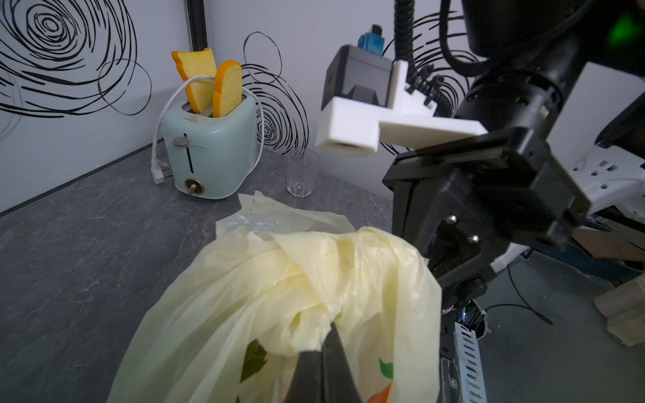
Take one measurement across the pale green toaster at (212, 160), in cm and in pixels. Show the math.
Actual size ≈ 15.5 cm
Opposite edges: (208, 117), (216, 198)
Size in the image = √((216 − 208)² + (198 − 117)²) = 81 px
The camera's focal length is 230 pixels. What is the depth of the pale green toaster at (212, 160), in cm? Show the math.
Distance from the camera = focal length × actual size / size in the image = 230 × 15.5 / 81 = 44.0 cm
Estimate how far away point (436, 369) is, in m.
0.091
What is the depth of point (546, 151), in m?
0.102
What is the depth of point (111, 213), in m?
0.433
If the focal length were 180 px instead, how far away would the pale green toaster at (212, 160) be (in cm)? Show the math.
Distance from the camera = focal length × actual size / size in the image = 180 × 15.5 / 81 = 34.4 cm
